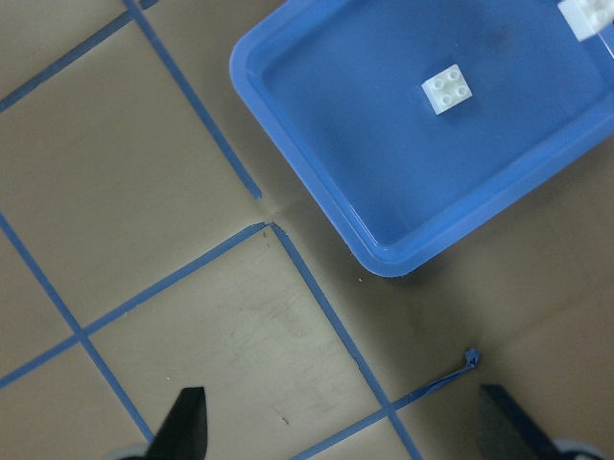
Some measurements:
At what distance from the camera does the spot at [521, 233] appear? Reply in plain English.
The depth is 44.8 centimetres.

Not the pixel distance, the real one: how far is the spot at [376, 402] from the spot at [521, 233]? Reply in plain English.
I get 23.2 centimetres.

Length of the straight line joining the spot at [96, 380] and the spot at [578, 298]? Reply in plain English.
~51.6 centimetres

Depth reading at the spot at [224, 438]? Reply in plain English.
Somewhere near 48.6 centimetres.

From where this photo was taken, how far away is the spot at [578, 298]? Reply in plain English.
45.4 centimetres from the camera.

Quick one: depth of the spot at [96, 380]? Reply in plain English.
That's 48.2 centimetres.

